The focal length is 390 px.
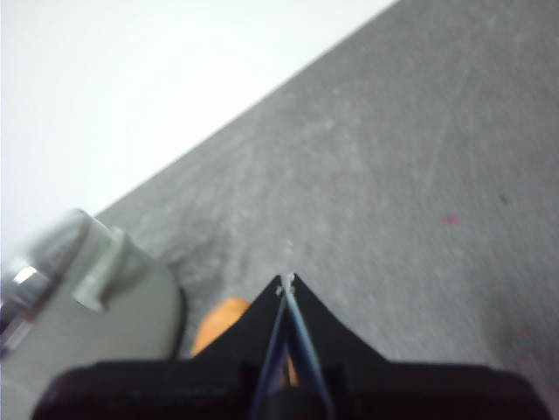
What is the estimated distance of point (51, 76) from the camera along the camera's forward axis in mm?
785

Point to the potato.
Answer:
[219,323]

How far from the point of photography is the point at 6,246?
1.105 m

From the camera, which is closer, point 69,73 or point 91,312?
point 91,312

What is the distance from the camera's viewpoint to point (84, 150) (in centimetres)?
89.5

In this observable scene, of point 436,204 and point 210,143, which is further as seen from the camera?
point 210,143

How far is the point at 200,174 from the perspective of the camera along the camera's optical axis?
2.329 feet

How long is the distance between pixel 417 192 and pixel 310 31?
49.6cm

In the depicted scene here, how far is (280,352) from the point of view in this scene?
0.108 m

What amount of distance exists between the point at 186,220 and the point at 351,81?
321 millimetres

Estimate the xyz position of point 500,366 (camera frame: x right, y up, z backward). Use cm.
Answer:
(11.1, -8.1, -20.5)

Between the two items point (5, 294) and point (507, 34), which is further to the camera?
point (5, 294)

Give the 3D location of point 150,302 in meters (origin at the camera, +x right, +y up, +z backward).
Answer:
(-0.125, -0.086, -0.364)

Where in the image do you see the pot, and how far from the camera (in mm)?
(97, 306), 316 mm

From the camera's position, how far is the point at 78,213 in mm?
408

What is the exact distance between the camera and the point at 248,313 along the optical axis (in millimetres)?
99

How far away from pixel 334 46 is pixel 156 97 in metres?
0.371

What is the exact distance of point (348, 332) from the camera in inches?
3.61

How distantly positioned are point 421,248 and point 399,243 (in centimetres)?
2.0
